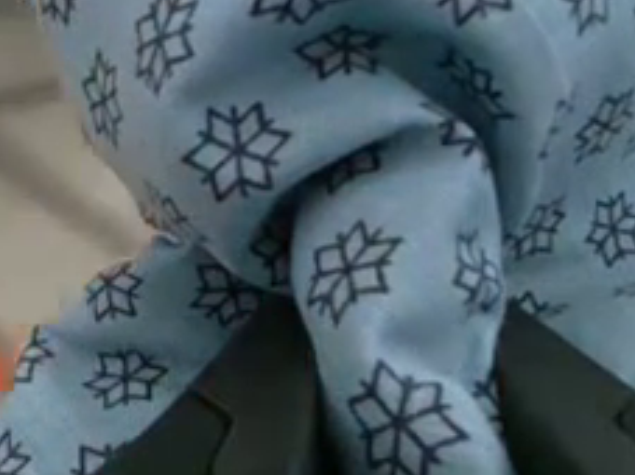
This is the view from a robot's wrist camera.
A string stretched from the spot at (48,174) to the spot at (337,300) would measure 216 centimetres.
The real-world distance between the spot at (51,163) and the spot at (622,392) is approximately 221 centimetres.
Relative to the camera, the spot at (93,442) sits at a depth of 10 centimetres.
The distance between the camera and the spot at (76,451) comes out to 10 centimetres.
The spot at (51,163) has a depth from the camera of 218 centimetres.
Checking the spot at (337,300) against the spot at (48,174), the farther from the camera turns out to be the spot at (48,174).
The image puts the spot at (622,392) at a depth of 8 centimetres.
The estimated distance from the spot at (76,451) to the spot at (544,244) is 6 centimetres.
